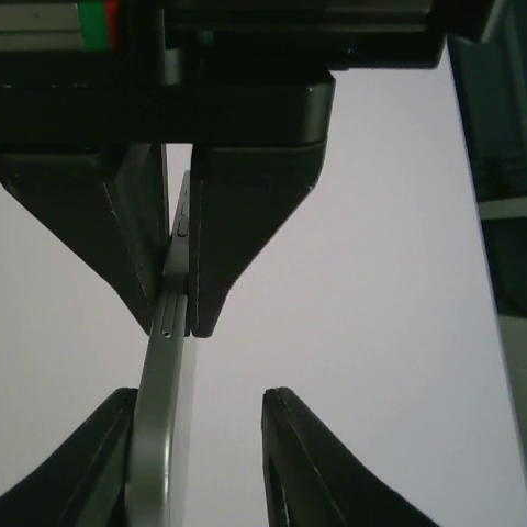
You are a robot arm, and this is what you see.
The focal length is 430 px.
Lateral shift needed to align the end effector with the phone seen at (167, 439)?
left by 0.7 centimetres
